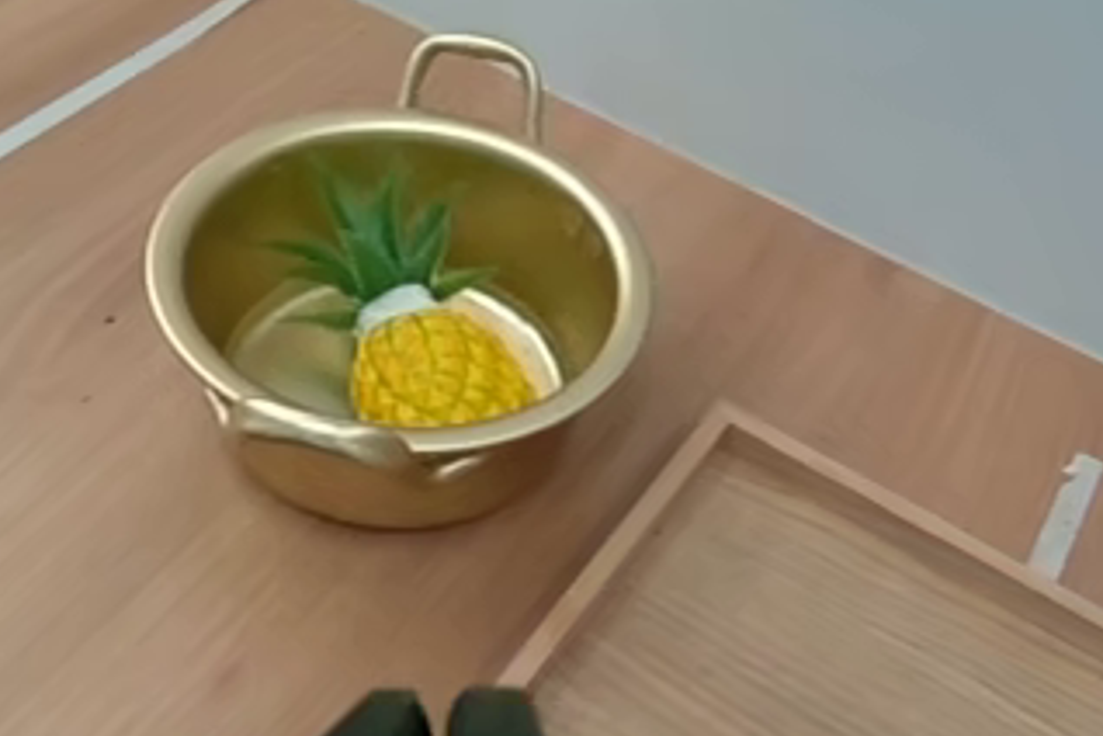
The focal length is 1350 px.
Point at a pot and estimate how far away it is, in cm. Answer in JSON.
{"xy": [570, 293], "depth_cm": 50.1}
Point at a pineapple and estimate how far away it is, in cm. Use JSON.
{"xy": [431, 369], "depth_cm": 43.8}
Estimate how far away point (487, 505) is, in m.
0.457
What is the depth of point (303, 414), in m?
0.374
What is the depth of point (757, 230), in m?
0.599
